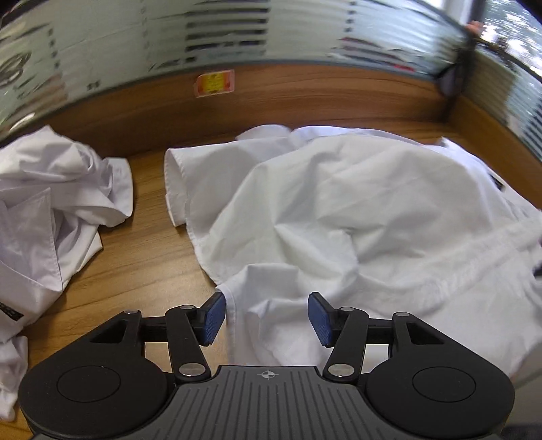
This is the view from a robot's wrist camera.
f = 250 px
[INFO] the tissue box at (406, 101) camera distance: Not found.
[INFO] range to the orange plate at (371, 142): Not in view.
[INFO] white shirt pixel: (355, 210)
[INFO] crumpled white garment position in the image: (57, 210)
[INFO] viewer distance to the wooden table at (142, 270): 0.237 m.
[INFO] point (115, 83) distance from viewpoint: 0.278 m.
